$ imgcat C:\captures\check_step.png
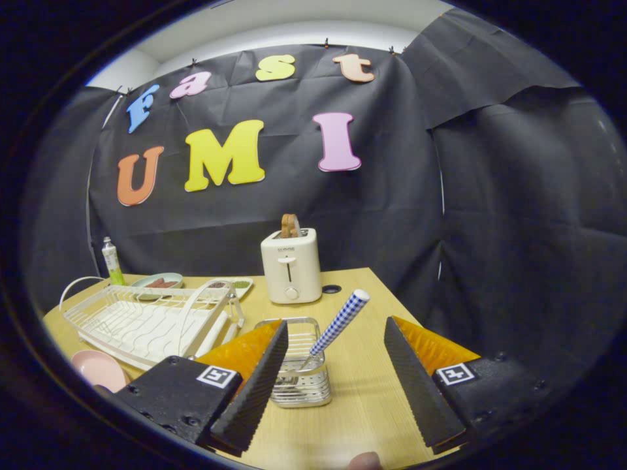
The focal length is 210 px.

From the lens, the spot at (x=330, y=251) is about 81.9 centimeters away.
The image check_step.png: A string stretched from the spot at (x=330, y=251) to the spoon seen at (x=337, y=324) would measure 67.1 centimeters.
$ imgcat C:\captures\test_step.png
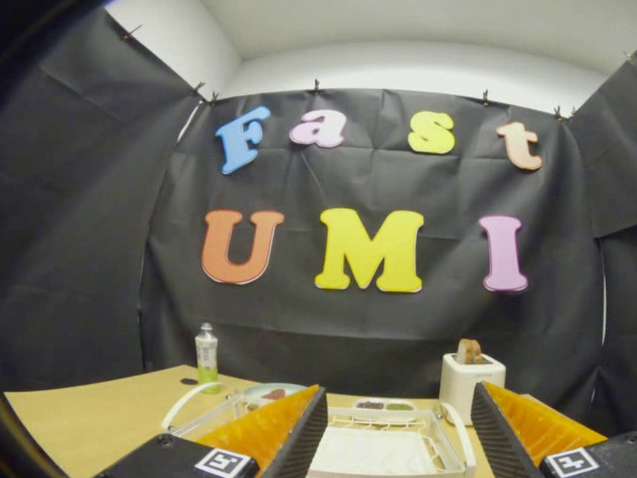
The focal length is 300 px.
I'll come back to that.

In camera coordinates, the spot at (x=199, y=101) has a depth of 122.6 centimeters.
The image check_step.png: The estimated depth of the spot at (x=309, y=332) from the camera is 33.3 centimeters.
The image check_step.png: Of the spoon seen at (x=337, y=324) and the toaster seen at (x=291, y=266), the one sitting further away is the toaster.
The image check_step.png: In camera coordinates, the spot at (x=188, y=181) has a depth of 73.5 centimeters.
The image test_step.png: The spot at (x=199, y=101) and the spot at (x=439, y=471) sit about 169.4 centimeters from each other.
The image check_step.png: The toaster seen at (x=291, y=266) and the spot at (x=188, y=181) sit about 65.7 centimeters from each other.
